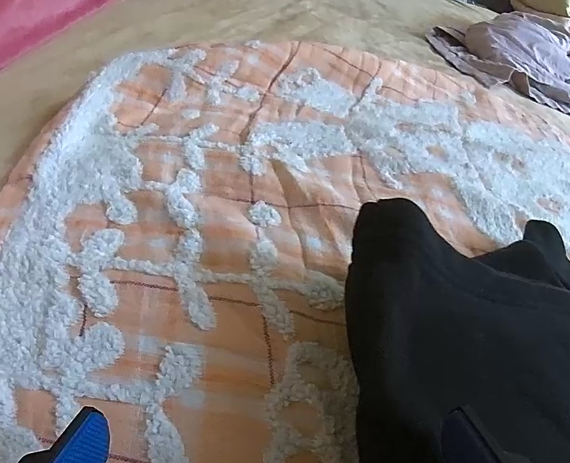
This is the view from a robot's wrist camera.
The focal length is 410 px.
Input: Is it the case that pixel (225, 65) is closer to the camera than pixel (558, 335)?
[A] Yes [B] No
Output: [B] No
Input: Depth ordering question: pixel (197, 457) in front of pixel (472, 97) relative to the camera?
[A] Yes [B] No
Output: [A] Yes
Input: In this picture, how far from the camera is pixel (430, 305)?
[A] 14.6 cm [B] 22.6 cm
Output: [A] 14.6 cm
Input: I'd like the distance from the camera to pixel (546, 97).
[A] 28.7 cm [B] 55.9 cm
Output: [B] 55.9 cm
Input: distance pixel (475, 189) and pixel (430, 305)
[A] 33.6 cm [B] 17.1 cm [C] 47.1 cm [D] 23.9 cm
Output: [B] 17.1 cm
Input: Give the depth of pixel (475, 189) relative to the camera.
[A] 28.1 cm [B] 48.4 cm
Output: [A] 28.1 cm
